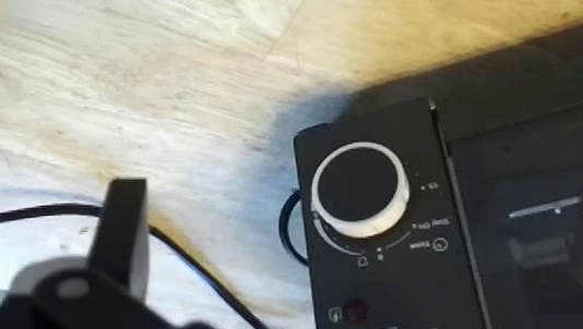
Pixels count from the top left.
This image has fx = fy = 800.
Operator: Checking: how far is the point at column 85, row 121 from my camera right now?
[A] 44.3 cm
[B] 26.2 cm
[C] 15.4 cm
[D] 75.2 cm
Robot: [A] 44.3 cm
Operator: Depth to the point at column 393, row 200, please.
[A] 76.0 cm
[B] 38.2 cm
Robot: [B] 38.2 cm
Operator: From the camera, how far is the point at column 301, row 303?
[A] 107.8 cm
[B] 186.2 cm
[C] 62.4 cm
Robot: [C] 62.4 cm
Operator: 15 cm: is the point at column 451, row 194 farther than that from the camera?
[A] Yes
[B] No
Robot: [A] Yes
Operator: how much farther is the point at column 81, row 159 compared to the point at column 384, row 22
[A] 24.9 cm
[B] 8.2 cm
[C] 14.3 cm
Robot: [B] 8.2 cm
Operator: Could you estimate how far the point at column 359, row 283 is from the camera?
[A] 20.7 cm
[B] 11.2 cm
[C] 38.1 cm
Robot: [C] 38.1 cm
